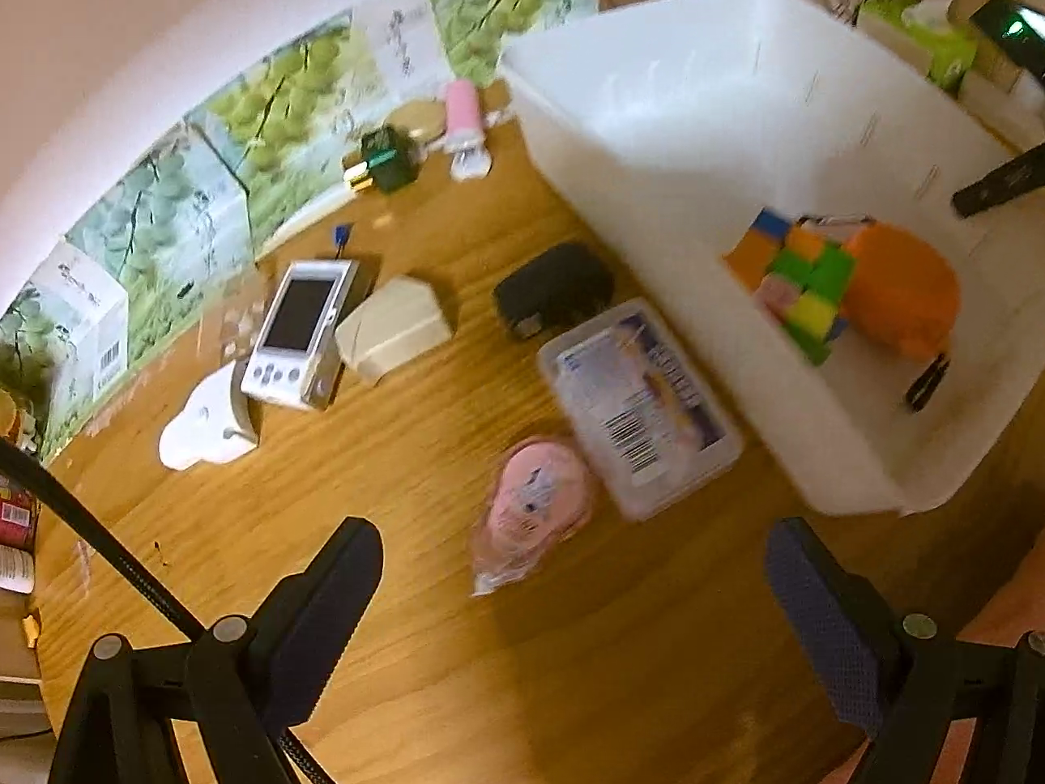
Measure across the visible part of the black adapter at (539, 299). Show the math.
Actual size ≈ 6.1 cm
Edge pixels: (501, 321), (607, 262)
Apparent size = √((607 − 501)² + (321 − 262)²) = 121 px
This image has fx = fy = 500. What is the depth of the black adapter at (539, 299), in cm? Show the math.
Distance = focal length × actual size / apparent size = 500 × 6.1 / 121 = 25.2 cm
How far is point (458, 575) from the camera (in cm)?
21.9
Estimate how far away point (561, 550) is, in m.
0.220
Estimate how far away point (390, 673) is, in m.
0.201
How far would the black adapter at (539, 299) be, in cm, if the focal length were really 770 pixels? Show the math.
Distance = focal length × actual size / apparent size = 770 × 6.1 / 121 = 38.8 cm
